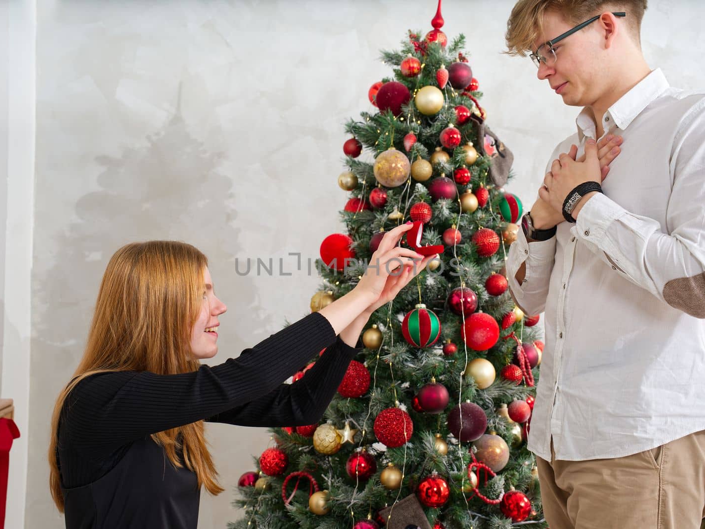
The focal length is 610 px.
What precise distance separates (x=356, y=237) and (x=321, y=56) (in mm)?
1294

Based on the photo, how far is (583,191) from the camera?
1.08 meters

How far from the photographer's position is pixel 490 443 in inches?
69.8

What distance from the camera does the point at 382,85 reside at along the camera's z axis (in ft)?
6.63

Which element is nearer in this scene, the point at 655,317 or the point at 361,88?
the point at 655,317

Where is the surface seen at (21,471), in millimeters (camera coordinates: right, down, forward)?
(-1456, 911, 2684)

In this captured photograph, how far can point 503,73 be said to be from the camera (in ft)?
9.74

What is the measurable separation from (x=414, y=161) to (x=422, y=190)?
11 centimetres

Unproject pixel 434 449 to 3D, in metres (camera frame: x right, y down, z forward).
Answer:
(0.23, 0.52, 1.72)

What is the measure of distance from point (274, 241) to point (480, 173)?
119 centimetres

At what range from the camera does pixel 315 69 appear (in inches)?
115

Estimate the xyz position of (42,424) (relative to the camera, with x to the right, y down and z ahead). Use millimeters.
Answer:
(-1382, 716, 2723)

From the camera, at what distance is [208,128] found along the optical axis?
9.35 ft

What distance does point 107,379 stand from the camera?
110cm

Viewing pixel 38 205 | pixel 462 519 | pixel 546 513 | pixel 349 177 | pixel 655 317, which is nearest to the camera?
pixel 655 317

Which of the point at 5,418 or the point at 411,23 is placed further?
the point at 411,23

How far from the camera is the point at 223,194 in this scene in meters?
2.84

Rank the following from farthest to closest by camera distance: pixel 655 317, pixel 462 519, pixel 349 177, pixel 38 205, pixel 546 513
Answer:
pixel 38 205
pixel 349 177
pixel 462 519
pixel 546 513
pixel 655 317

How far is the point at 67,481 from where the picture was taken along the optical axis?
1153mm

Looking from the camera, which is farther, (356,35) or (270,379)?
(356,35)

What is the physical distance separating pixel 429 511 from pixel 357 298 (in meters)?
0.86

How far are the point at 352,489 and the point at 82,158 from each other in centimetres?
195

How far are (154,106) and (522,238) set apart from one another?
2122 millimetres
